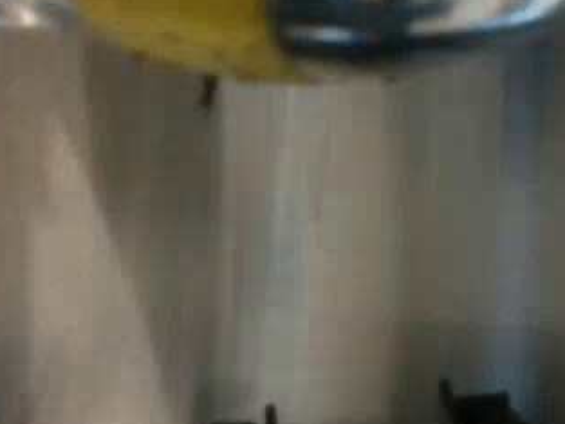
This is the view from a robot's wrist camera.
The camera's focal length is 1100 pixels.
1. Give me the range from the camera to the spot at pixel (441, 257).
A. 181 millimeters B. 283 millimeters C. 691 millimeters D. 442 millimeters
A. 181 millimeters
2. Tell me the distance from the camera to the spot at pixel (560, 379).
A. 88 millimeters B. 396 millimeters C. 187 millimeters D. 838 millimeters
C. 187 millimeters
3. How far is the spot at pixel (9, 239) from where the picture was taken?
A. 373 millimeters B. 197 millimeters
B. 197 millimeters
